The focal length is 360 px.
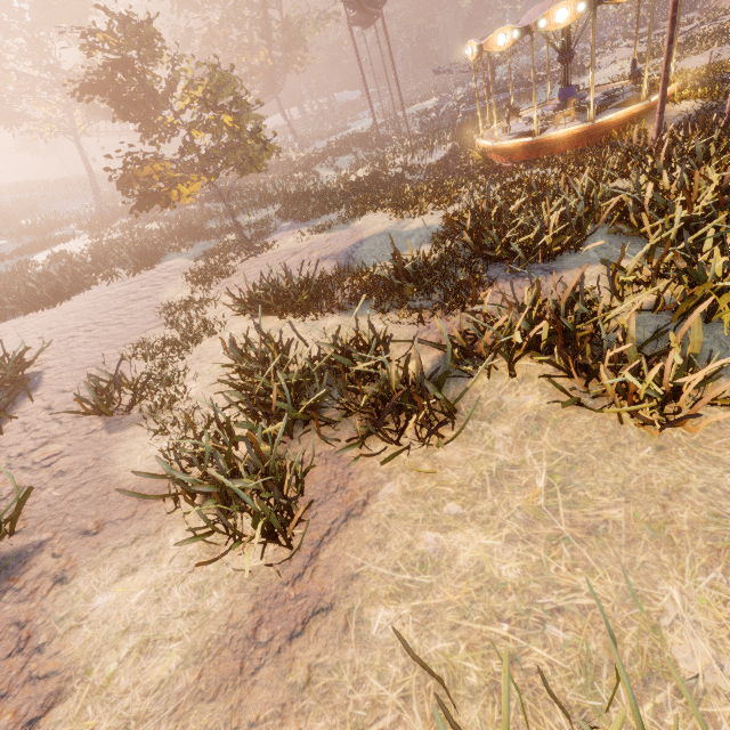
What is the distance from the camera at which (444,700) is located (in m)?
2.91

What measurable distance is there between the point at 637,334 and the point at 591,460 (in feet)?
7.75

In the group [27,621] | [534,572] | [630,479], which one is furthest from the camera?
[27,621]

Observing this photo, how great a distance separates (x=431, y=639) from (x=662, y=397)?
3.52m

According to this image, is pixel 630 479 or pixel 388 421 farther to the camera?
pixel 388 421

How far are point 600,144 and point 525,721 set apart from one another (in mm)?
18159

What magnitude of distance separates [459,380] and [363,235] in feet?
28.2

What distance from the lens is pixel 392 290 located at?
326 inches

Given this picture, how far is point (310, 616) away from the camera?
12.1 feet

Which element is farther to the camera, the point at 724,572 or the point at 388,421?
the point at 388,421

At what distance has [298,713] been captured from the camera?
3.07 m

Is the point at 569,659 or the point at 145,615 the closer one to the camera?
the point at 569,659

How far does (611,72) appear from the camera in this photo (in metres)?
26.6

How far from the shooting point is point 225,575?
425cm

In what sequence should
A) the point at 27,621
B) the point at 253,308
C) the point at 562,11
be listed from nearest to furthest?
the point at 27,621 → the point at 253,308 → the point at 562,11

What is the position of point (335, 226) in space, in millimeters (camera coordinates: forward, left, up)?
(14758, 1176, 5603)

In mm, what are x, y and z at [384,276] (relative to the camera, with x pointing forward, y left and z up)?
(8469, -463, 2051)

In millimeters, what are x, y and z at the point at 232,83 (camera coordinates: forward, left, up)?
(11859, 4318, 9135)

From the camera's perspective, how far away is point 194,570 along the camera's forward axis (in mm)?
4383

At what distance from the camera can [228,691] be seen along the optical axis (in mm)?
3301

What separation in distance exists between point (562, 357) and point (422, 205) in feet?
30.8

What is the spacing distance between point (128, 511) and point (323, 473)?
2.96 metres

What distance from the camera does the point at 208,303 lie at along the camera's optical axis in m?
12.2
